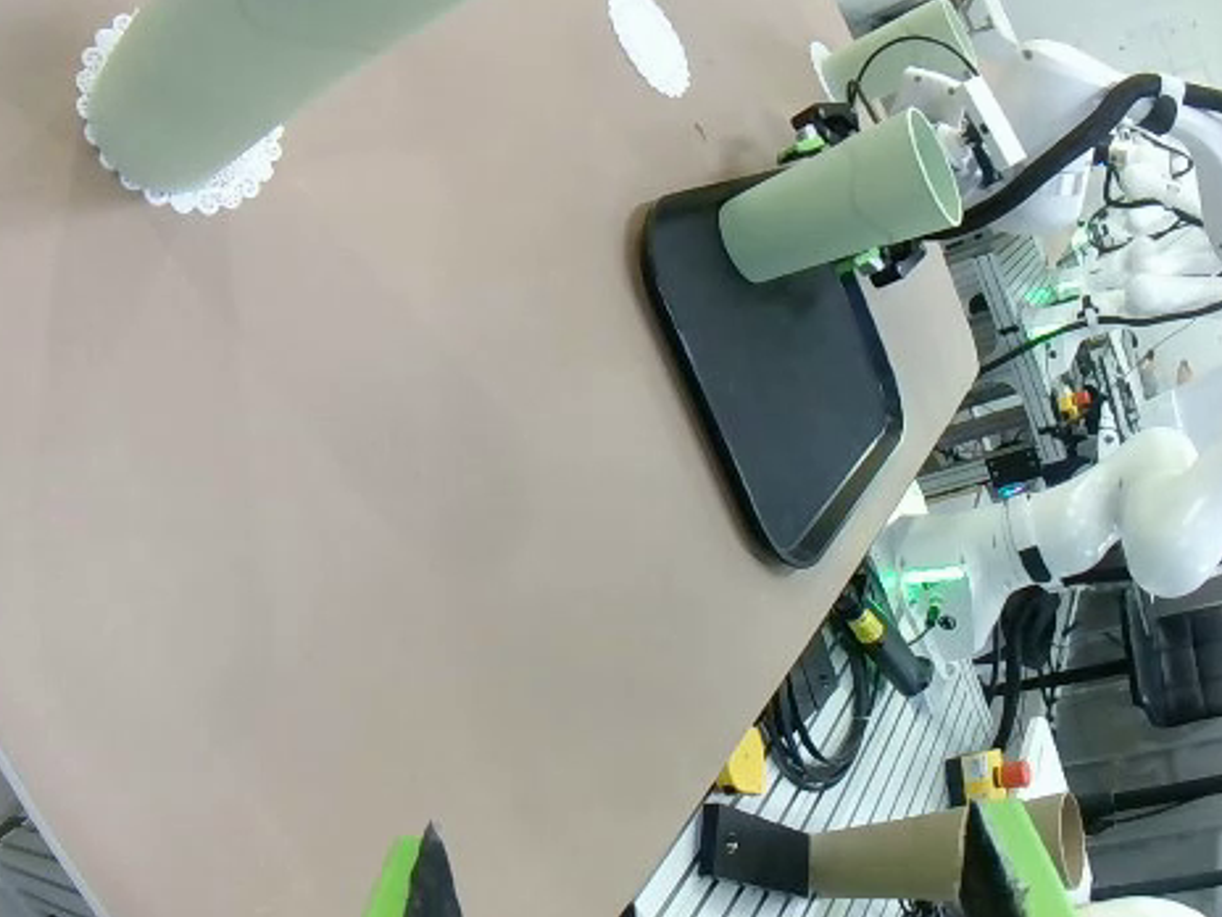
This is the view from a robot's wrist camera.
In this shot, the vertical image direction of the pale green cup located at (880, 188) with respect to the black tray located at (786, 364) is up.
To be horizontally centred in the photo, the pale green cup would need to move left.
